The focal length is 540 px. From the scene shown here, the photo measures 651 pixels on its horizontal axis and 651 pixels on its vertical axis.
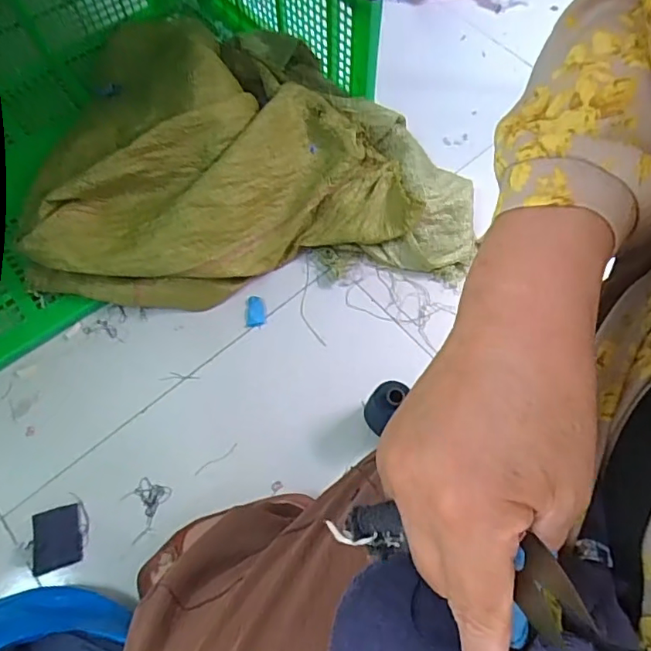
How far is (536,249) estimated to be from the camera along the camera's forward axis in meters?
0.22

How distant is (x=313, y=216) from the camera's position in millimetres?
904

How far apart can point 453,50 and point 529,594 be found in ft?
3.88

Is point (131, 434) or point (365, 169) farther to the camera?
point (365, 169)

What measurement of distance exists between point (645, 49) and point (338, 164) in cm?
65.6

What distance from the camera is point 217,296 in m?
0.88

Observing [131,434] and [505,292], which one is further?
[131,434]

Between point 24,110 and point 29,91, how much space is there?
1.44 inches

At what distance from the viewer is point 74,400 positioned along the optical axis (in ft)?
2.68

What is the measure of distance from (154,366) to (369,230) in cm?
40.2

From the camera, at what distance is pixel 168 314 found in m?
0.88

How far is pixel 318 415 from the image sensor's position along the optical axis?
2.646ft

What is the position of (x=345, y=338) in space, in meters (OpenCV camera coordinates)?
(0.031, 0.020, 0.856)

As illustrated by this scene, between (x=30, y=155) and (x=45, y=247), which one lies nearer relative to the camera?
(x=45, y=247)

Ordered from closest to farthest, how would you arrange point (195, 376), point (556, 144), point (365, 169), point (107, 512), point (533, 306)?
point (533, 306), point (556, 144), point (107, 512), point (195, 376), point (365, 169)

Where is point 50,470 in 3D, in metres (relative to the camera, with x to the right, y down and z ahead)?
(-0.386, 0.203, 0.770)

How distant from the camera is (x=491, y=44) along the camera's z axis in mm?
1155

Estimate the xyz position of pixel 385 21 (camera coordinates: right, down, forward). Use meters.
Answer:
(0.120, -0.607, 1.078)

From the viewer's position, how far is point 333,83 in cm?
96.5

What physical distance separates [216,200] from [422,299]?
358 mm

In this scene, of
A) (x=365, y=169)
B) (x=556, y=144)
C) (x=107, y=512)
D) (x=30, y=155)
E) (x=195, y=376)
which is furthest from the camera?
(x=30, y=155)

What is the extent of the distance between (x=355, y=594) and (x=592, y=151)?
0.21 meters

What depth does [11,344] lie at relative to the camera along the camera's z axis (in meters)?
0.85
